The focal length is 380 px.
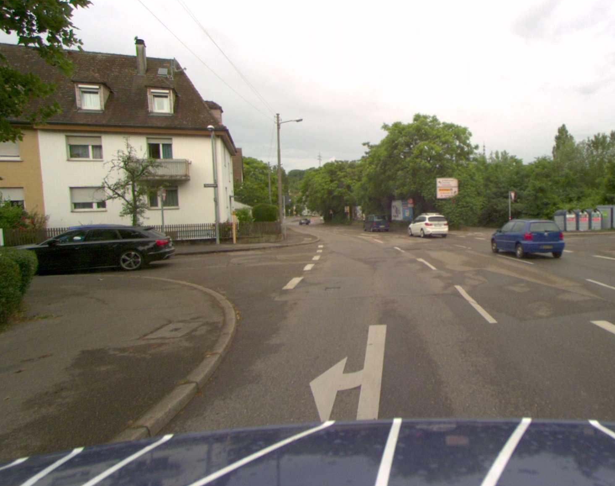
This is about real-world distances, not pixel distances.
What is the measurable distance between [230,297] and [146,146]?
18.7 meters

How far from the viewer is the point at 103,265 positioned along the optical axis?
13.9 m

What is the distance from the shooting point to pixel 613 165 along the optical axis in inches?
1107

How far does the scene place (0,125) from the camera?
7666 millimetres

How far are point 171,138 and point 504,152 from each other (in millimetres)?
41250

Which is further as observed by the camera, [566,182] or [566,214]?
[566,182]

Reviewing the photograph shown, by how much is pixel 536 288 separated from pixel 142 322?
7.81 meters

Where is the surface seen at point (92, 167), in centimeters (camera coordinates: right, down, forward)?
(-1147, -434, 2494)

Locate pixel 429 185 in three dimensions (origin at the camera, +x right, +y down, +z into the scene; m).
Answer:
(12.92, -5.98, 37.97)

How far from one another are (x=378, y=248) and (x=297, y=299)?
11834 mm

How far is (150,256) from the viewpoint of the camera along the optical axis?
1410cm

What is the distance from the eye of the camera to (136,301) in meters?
8.69

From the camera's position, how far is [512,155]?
143ft

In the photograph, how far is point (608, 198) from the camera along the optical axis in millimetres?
28553

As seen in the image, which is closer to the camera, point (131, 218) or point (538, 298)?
point (538, 298)

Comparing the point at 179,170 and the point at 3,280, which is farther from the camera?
the point at 179,170

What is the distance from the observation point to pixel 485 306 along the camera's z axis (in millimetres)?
6693

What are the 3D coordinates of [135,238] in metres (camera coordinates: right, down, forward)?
(-5.25, -0.18, 14.13)

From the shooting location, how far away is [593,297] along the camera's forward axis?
6601 millimetres

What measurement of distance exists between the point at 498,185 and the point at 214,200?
32.5 meters

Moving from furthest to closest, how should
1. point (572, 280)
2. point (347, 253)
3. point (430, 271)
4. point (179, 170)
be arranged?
point (179, 170) → point (347, 253) → point (430, 271) → point (572, 280)

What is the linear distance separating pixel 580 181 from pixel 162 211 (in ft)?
117

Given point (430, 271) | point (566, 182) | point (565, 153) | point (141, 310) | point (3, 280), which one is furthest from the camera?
point (565, 153)
